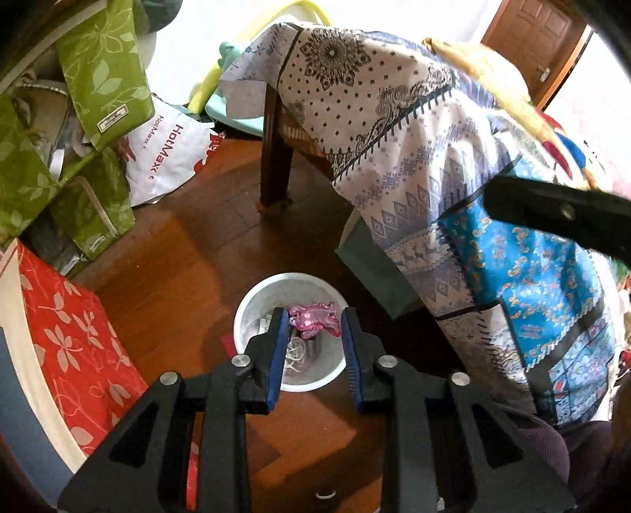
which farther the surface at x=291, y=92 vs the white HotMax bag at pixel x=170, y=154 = white HotMax bag at pixel x=170, y=154
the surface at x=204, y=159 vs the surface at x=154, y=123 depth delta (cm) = 20.1
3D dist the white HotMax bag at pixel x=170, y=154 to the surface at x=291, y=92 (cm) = 43.4
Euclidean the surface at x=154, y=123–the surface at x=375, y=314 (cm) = 77.0
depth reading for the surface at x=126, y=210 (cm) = 50.7
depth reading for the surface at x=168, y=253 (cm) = 54.3
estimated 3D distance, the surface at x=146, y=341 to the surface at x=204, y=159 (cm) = 55.1
